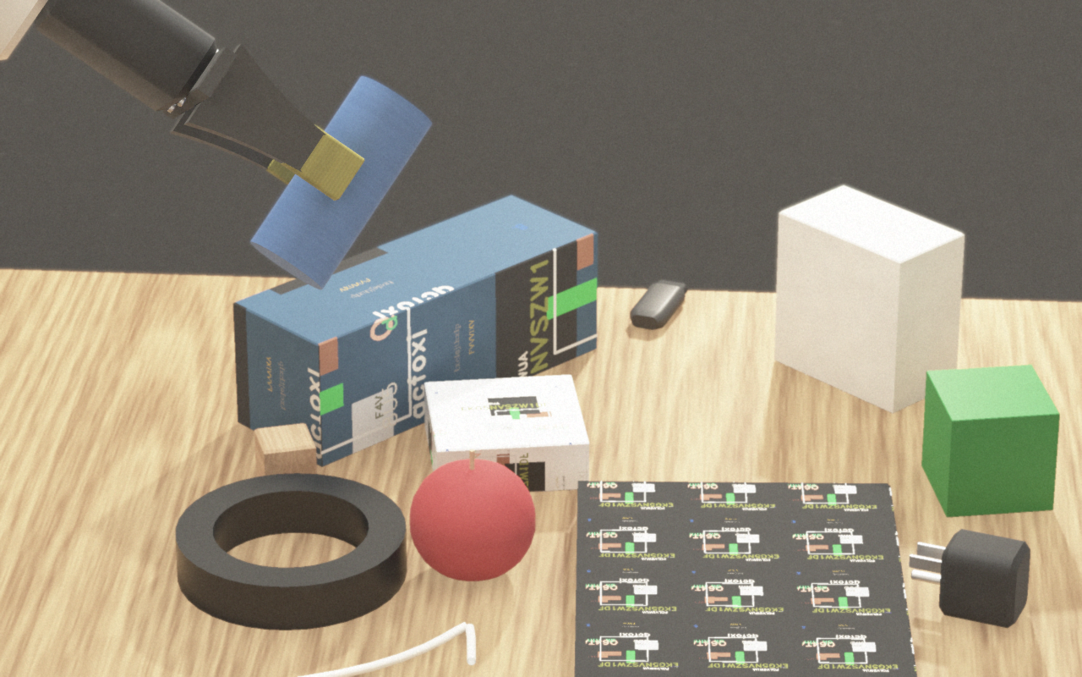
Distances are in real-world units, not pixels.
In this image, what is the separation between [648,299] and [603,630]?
14.42 inches

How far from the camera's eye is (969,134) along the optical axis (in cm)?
457.8

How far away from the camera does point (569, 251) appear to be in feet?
6.497

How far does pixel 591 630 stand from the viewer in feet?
5.660

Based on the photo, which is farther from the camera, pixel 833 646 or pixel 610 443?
pixel 610 443

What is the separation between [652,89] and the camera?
4709 mm

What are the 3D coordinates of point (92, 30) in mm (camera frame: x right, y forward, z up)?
(-165, 1354, 113)

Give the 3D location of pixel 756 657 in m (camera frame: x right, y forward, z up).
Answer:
(0.100, 1.703, -0.147)

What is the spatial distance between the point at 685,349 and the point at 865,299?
12.5 cm

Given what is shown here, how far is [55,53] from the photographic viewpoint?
4816 mm

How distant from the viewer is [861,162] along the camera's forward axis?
4501mm

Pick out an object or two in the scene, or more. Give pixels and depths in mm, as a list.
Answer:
- block (990, 440): 1838 mm
- box (416, 324): 1915 mm

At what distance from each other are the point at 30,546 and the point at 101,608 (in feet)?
0.242

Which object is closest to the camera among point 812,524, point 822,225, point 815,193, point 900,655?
point 900,655

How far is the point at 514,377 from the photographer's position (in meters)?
1.983

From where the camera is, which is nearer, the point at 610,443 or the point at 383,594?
the point at 383,594

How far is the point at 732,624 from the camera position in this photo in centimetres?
173.0

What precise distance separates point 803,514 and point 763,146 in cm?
274.4
